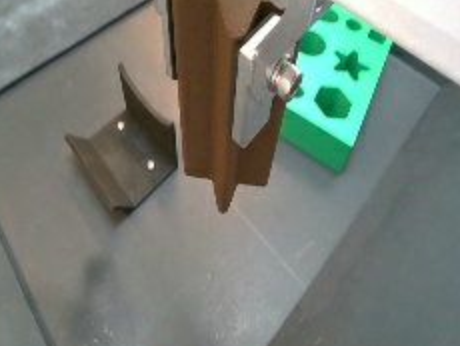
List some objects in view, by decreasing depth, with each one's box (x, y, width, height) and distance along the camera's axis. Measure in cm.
green block with holes: [282, 4, 110, 168], 49.9 cm
black curved bracket: [66, 64, 112, 146], 45.6 cm

